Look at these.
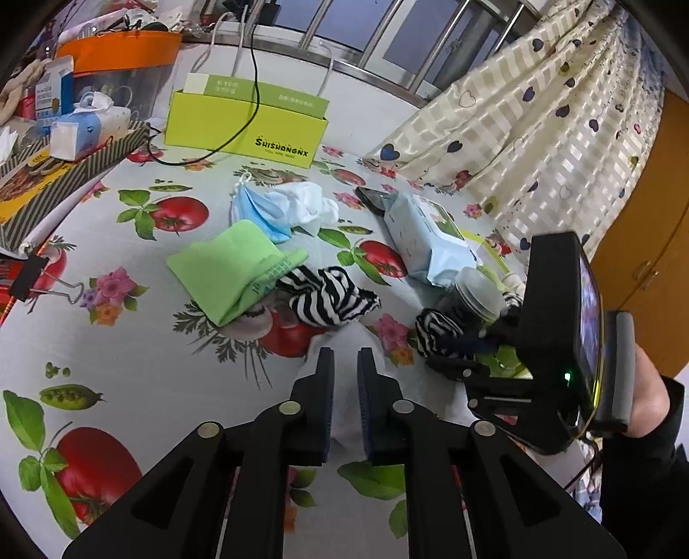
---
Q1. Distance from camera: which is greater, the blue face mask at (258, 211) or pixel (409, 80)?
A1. pixel (409, 80)

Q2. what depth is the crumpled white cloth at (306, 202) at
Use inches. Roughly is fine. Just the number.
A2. 10

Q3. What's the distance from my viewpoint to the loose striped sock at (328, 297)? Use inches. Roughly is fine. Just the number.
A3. 7

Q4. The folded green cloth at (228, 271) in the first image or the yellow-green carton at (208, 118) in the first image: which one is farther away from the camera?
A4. yellow-green carton

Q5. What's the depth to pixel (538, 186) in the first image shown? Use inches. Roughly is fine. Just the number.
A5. 27

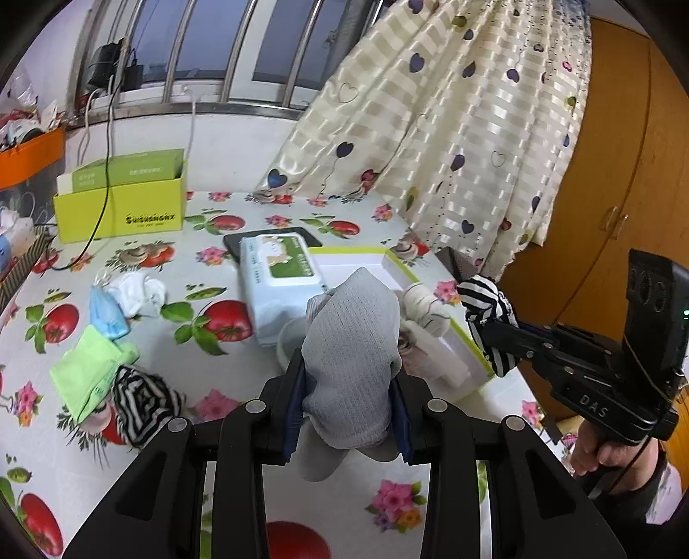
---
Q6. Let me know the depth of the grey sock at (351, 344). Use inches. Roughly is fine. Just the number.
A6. 4

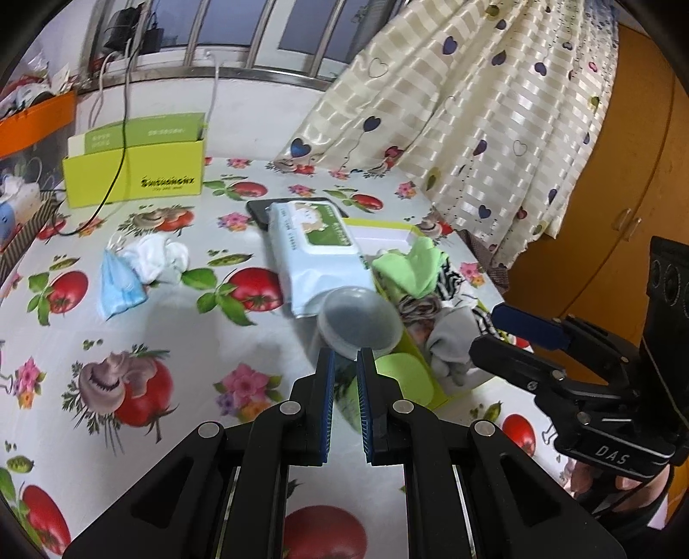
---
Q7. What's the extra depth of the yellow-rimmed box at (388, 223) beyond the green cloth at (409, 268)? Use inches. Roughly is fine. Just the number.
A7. 5

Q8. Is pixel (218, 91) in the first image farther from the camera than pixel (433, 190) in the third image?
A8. no

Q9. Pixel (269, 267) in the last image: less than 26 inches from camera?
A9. yes

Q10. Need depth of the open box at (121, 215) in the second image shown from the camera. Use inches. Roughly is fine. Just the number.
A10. 13

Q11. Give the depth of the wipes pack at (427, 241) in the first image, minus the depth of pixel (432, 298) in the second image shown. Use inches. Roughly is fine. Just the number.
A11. -2

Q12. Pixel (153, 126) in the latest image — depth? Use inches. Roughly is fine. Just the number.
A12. 10

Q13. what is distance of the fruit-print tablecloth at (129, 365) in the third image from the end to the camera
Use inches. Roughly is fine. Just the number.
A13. 5

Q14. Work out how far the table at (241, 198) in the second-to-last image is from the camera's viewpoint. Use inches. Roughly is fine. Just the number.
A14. 22

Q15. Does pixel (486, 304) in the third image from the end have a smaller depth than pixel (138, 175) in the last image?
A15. yes

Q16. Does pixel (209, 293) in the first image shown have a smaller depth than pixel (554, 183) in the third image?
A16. yes

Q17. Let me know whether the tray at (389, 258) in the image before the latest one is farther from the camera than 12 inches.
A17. yes

